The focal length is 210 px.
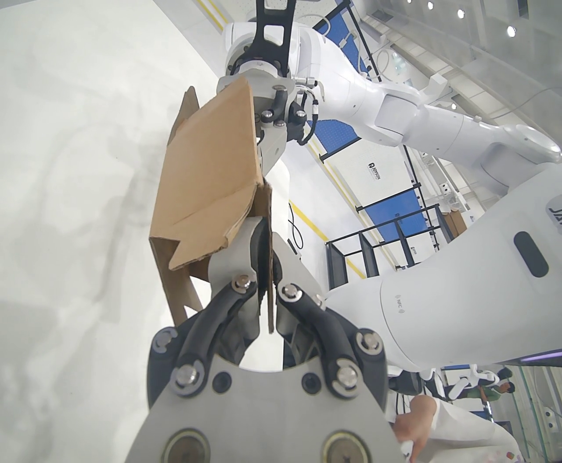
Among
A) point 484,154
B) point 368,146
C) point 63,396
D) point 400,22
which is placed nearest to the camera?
point 63,396

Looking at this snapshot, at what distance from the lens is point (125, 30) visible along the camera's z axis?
13.00 inches

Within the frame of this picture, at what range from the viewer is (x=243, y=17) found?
215.8cm

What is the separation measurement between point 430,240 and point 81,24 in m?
5.288

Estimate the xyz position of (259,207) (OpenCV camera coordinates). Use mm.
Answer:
(-6, -16, 121)

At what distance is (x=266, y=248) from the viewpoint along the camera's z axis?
11.9cm

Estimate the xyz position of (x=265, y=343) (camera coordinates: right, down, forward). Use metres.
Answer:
(-0.006, 0.191, 0.367)

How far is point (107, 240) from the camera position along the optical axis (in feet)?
0.732

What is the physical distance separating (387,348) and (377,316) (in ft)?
0.220

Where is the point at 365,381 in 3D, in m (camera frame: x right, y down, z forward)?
(0.029, 0.044, 0.061)

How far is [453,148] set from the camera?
1.220 ft

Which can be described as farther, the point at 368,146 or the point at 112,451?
the point at 368,146

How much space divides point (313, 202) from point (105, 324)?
2.455m

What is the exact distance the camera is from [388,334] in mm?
430

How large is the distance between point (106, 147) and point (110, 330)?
8.54 inches

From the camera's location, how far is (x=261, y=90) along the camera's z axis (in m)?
0.170

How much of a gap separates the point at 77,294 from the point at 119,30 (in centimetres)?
43.2

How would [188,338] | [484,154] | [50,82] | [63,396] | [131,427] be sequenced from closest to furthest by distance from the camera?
[188,338]
[63,396]
[131,427]
[50,82]
[484,154]

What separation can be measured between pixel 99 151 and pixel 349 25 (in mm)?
3027

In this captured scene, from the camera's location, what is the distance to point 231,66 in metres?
0.218

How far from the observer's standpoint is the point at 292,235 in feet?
5.996

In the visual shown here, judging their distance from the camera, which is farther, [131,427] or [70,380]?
[131,427]

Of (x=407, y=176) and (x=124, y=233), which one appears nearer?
(x=124, y=233)
